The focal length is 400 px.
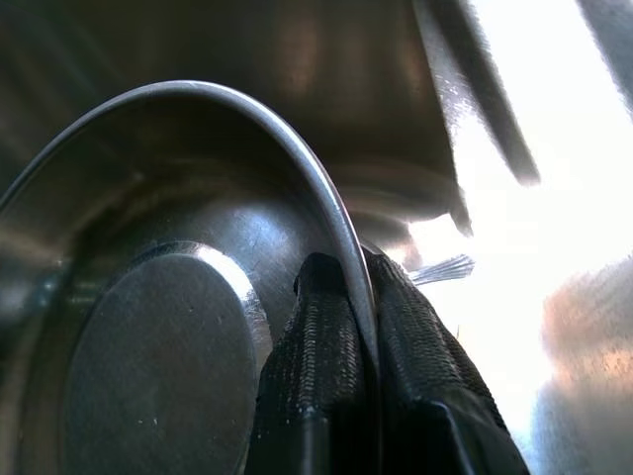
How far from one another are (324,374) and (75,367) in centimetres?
14.5

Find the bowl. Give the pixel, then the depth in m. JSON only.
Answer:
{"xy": [149, 297], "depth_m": 0.151}

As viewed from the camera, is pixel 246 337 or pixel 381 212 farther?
pixel 381 212

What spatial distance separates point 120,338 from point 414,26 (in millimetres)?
236

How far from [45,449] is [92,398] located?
2.8 centimetres

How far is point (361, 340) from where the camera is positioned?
0.238ft

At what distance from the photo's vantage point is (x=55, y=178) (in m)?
0.155

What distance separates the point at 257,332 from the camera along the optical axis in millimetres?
124

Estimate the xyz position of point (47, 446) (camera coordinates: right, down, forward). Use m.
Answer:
(-0.105, 0.083, 0.155)

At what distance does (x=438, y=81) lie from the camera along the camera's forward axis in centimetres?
26.2

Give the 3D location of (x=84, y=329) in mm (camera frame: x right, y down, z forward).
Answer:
(-97, 41, 165)

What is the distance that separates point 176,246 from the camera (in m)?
0.152

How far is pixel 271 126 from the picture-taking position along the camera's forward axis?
9.7 cm

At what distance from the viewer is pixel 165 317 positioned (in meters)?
0.143

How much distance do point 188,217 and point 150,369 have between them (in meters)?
0.056

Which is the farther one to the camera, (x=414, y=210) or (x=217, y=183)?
(x=414, y=210)

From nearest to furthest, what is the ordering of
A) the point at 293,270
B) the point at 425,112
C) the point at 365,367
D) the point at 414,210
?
the point at 365,367 < the point at 293,270 < the point at 425,112 < the point at 414,210

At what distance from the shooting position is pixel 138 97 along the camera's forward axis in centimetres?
12.6
